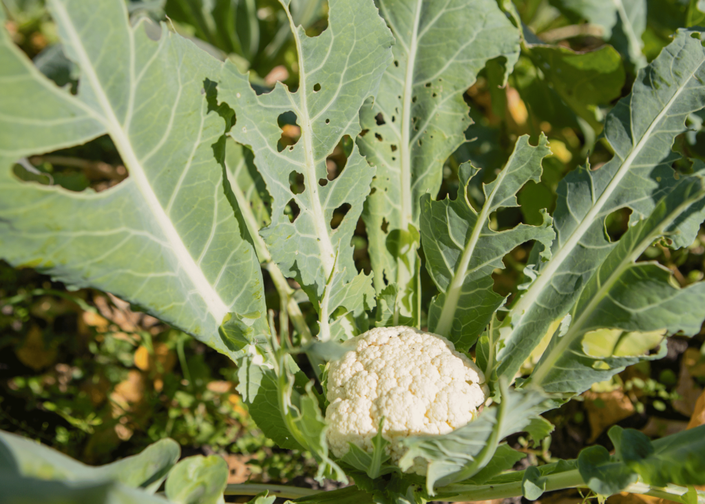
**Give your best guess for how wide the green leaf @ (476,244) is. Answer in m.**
0.103

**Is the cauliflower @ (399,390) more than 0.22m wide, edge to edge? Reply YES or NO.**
NO

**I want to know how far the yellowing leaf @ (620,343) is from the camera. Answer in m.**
0.592

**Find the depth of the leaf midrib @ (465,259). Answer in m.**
0.514

